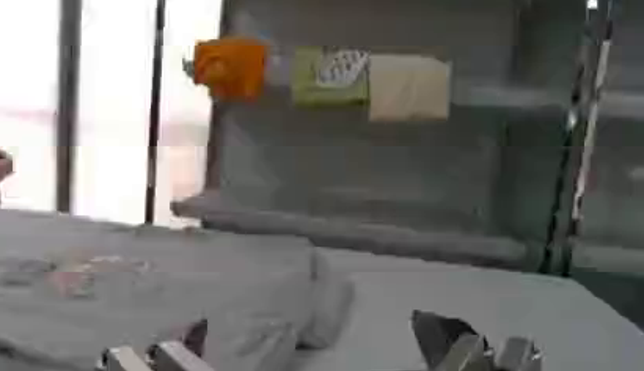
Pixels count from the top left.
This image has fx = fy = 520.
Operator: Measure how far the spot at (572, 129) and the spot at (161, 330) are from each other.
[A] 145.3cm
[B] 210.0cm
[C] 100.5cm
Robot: C
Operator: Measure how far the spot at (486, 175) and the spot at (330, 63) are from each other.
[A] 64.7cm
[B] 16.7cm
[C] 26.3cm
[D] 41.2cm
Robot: A
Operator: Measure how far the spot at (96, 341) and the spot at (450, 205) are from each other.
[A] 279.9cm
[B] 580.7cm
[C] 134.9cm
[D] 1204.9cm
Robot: C
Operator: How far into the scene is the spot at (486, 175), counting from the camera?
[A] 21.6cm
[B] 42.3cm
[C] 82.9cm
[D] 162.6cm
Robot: D
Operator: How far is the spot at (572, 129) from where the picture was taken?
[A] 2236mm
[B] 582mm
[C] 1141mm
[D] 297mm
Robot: C
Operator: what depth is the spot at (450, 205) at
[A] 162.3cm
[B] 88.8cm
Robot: A
